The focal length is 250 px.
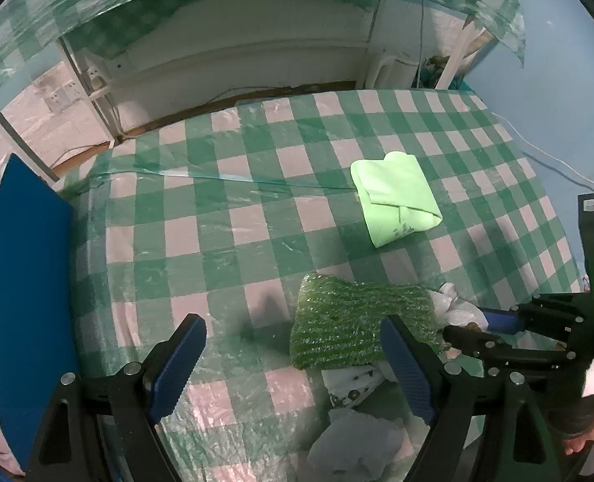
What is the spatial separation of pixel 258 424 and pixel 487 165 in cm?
40.0

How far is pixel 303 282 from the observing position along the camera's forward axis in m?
0.201

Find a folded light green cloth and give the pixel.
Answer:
(396, 196)

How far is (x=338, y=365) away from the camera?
0.153m

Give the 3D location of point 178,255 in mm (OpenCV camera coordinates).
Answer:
(-97, 12, 193)

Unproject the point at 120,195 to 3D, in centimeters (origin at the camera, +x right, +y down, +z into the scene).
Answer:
(-17.0, -4.6, 19.9)

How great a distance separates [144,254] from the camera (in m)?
0.185

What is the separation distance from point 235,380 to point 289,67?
0.851 m

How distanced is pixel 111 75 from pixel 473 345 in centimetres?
93.1

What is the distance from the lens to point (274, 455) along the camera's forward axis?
0.136 m

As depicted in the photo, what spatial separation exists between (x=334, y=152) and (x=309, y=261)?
121mm

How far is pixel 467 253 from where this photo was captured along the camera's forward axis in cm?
22.3

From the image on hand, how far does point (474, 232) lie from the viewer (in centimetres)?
23.4

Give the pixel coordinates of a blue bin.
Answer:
(25, 283)

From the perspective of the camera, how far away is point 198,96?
689 millimetres

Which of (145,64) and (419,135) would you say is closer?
(419,135)

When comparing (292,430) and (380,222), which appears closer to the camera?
(292,430)

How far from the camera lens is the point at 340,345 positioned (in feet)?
0.511

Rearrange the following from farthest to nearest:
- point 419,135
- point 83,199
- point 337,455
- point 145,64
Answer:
point 145,64 → point 419,135 → point 83,199 → point 337,455
